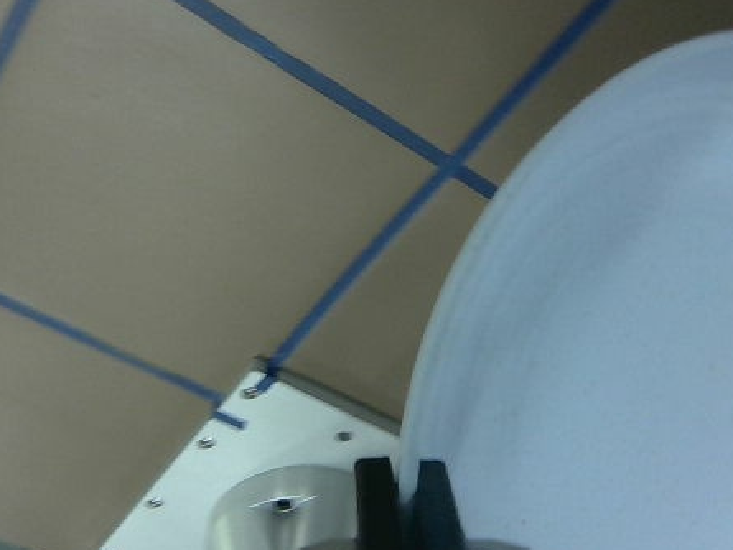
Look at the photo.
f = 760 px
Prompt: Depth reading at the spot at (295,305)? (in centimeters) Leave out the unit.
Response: 49.8

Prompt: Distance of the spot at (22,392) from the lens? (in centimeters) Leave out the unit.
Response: 53.7

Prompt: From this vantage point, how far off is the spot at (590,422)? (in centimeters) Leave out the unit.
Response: 23.2

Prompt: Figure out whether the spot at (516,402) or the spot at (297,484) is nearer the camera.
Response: spot at (516,402)

